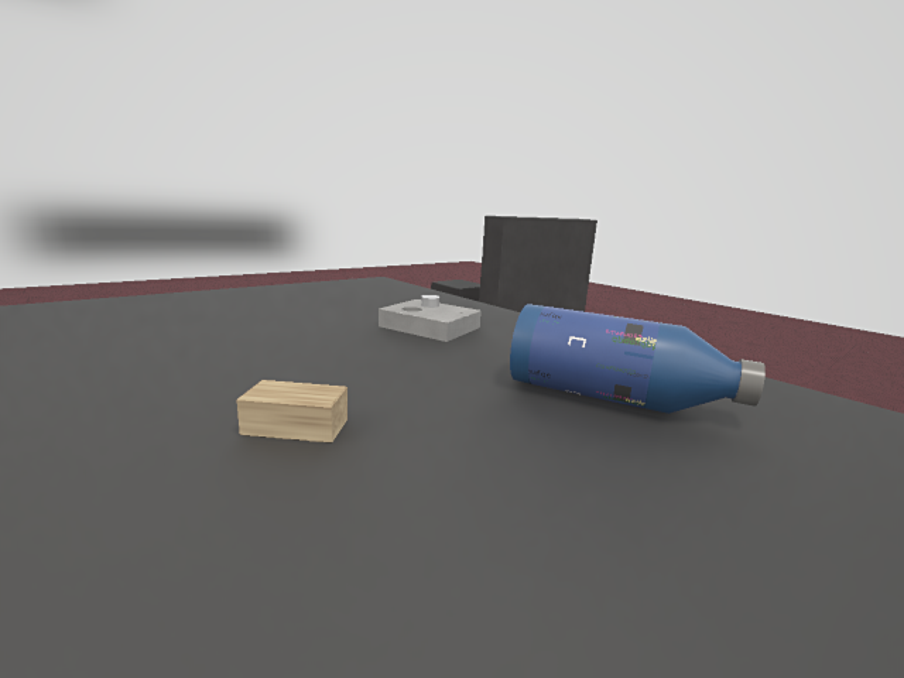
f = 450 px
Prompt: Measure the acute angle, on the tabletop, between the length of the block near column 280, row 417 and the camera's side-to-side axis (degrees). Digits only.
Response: 5

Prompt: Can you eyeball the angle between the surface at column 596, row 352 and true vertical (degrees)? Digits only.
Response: 21

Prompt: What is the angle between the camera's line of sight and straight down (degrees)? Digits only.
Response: 73

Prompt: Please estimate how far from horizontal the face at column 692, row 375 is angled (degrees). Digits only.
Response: 78

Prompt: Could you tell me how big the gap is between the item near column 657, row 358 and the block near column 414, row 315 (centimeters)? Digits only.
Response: 10.3

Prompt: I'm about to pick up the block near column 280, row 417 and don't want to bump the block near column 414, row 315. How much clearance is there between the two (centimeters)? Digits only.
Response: 19.6

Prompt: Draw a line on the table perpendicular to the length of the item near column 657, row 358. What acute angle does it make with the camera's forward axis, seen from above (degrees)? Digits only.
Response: 26

